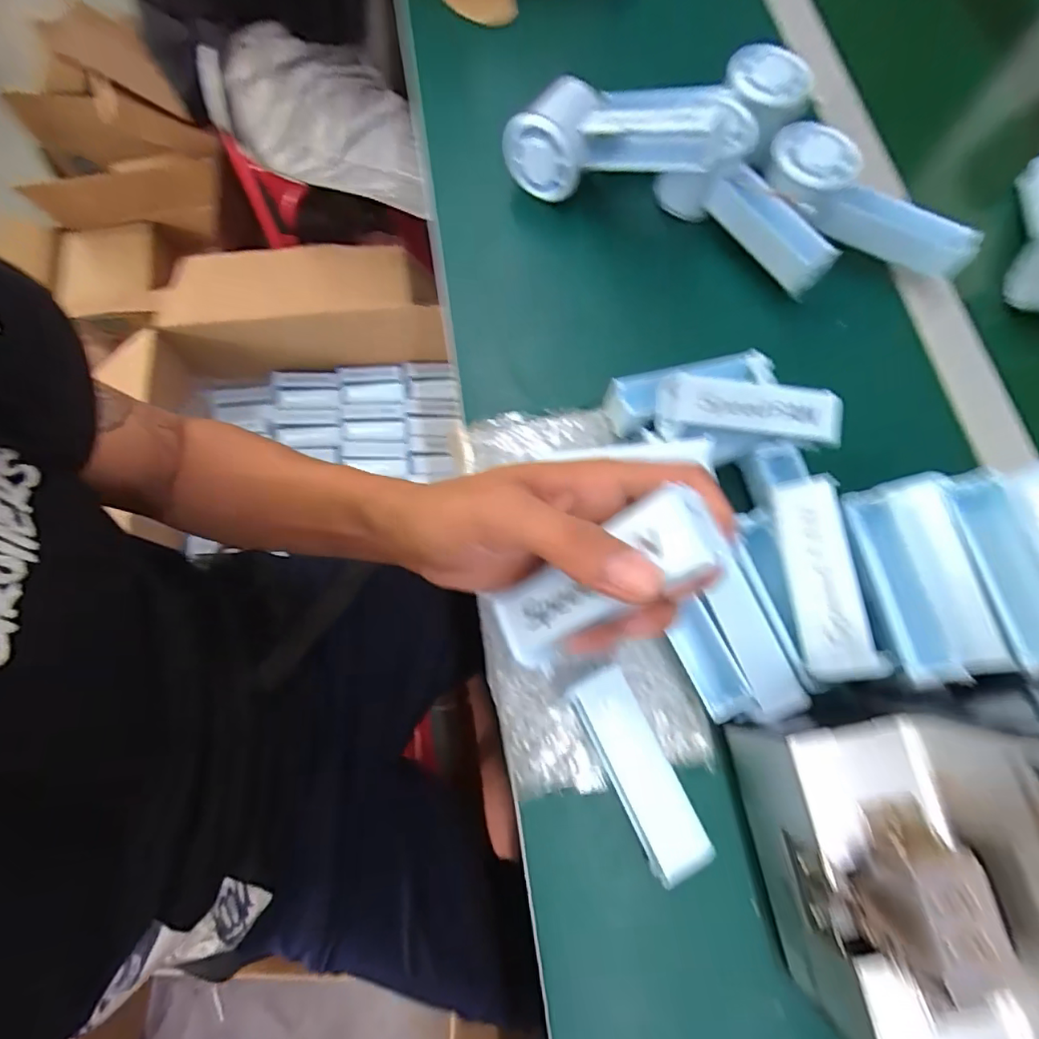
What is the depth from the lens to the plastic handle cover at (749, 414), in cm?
30.7
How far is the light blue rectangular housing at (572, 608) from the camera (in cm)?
21.2
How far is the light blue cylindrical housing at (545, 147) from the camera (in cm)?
38.4
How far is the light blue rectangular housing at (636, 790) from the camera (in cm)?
27.7
